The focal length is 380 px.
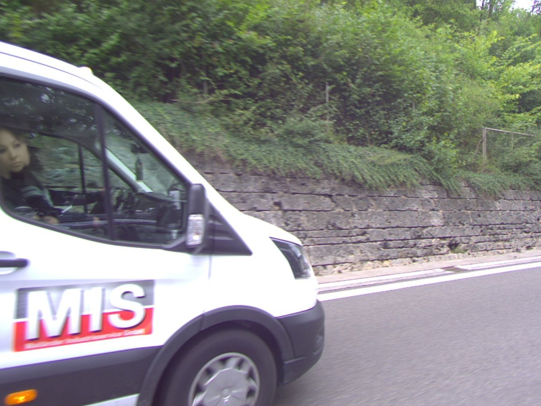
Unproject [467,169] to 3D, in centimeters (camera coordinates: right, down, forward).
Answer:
(564, -93, 1067)

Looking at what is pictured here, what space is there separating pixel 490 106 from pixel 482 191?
266 centimetres

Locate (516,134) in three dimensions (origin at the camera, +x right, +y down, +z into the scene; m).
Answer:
(8.03, -2.15, 12.11)

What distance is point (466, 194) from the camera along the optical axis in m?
9.93

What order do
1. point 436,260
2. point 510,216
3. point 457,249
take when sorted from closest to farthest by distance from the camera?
point 436,260, point 457,249, point 510,216

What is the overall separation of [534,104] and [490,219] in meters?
5.21

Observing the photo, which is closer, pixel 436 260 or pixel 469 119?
pixel 436 260

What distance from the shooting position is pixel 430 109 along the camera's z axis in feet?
33.8

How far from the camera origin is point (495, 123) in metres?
13.4

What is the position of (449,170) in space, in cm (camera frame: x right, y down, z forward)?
(460, -80, 961)

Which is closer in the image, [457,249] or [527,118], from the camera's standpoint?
[457,249]

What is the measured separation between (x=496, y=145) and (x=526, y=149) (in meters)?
0.85

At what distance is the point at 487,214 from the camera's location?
1021 centimetres

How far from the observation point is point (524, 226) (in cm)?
1099

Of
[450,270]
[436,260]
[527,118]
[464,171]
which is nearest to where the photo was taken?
[450,270]

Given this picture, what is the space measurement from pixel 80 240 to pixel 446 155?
9.49 m

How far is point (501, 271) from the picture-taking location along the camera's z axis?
301 inches

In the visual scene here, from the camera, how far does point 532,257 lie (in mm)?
9382

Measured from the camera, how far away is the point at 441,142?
32.7 ft

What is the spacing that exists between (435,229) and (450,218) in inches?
27.0

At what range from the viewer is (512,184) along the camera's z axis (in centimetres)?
1115

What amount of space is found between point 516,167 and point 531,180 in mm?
774
